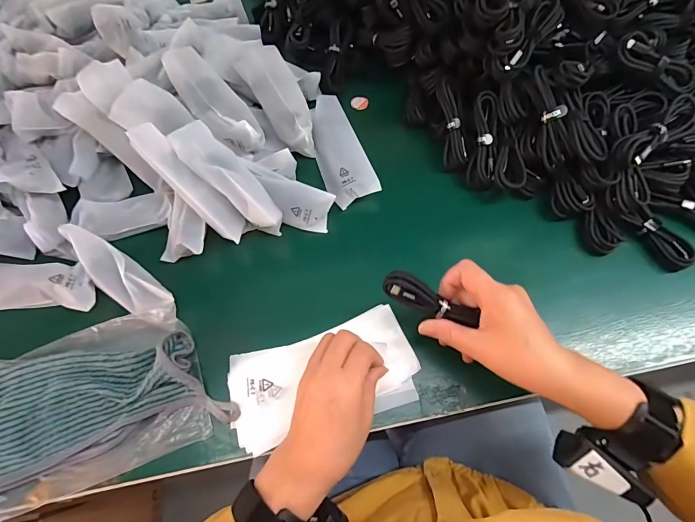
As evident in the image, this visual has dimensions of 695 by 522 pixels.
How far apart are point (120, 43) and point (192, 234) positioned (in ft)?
0.89

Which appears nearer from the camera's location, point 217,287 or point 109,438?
point 109,438

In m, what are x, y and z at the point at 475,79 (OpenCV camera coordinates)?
(0.160, -0.226, 0.459)

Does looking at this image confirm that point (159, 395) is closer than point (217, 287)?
Yes

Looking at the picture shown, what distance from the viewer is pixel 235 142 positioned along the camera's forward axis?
1.449 feet

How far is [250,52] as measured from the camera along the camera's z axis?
46.5cm

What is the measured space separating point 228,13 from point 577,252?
587mm

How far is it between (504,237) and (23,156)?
1.834 ft

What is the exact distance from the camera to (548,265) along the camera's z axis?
427mm

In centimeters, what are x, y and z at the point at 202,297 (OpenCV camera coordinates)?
(-17.1, 4.3, 43.3)

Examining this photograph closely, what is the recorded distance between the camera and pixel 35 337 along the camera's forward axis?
558mm

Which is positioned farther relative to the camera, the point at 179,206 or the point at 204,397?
the point at 179,206

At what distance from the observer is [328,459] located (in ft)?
0.94

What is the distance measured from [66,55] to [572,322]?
643mm

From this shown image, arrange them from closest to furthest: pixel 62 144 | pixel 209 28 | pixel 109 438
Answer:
pixel 109 438 → pixel 62 144 → pixel 209 28

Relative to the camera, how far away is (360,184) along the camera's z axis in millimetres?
434

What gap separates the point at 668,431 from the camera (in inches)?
10.61

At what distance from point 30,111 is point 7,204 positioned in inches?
4.32

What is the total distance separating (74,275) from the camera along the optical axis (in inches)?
15.12

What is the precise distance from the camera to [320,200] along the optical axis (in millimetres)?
416

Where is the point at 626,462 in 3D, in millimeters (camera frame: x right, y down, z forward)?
(218, 157, 287)

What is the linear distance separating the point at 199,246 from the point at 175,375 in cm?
13.4

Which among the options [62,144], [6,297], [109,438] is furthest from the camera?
[62,144]
